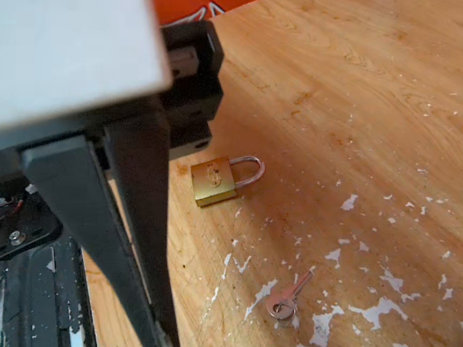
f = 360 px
<question>How long is the padlock near (216, 186) physically? I need it in cm. No need to be exact. Format: JSON</question>
<answer>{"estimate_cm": 7}</answer>
<question>Test: the padlock near (216, 186) width greater than 10 centimeters? Format: JSON</question>
<answer>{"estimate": false}</answer>
<question>Report the point-to-point distance between the key near (281, 306) and the padlock near (216, 186). I need it in cm. No need to be exact. Format: JSON</question>
<answer>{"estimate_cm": 13}</answer>
